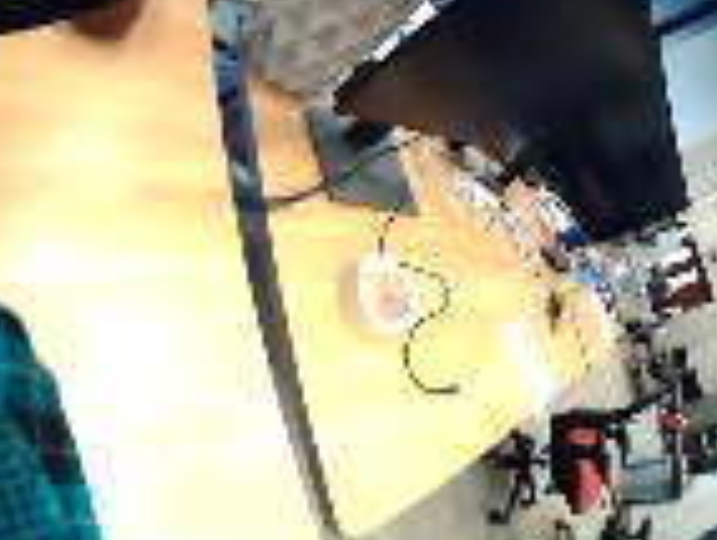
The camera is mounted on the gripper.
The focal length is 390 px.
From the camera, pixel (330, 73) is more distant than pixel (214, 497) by 281 mm.
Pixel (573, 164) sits 819 mm from the camera.
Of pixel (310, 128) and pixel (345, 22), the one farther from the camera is pixel (310, 128).
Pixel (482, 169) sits 1057 mm from the camera.
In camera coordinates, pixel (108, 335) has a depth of 238 mm.
